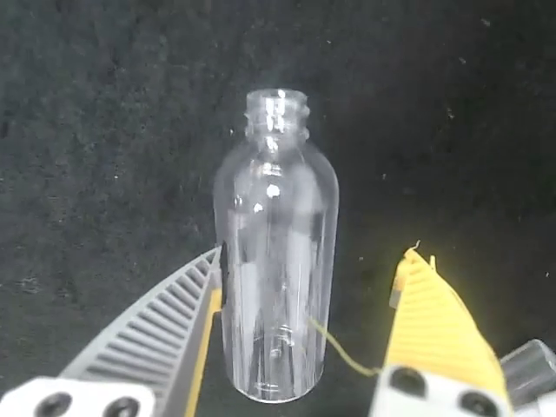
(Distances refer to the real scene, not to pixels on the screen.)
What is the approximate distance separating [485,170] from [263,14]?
0.339 feet

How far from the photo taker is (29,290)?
175mm

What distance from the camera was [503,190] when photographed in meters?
0.159

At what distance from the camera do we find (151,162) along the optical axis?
15.3 centimetres

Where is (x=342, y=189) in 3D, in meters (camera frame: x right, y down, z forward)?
(0.030, -0.006, 0.158)

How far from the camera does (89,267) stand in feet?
0.561

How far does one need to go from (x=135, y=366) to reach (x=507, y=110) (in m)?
0.150

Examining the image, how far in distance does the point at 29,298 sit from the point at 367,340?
0.156m

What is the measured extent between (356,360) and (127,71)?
163 mm

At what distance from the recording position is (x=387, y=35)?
0.136 metres

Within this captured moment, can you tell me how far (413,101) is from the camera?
5.71 inches

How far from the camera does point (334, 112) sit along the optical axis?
146 millimetres

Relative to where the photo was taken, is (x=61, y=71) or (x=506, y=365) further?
(x=506, y=365)

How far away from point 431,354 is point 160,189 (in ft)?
0.369

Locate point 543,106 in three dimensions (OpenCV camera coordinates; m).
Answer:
(0.102, -0.036, 0.147)

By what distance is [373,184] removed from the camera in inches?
6.18

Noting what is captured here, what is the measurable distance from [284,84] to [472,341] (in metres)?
0.100

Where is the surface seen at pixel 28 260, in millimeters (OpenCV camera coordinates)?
(-103, 24, 169)

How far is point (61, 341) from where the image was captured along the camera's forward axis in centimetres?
18.7
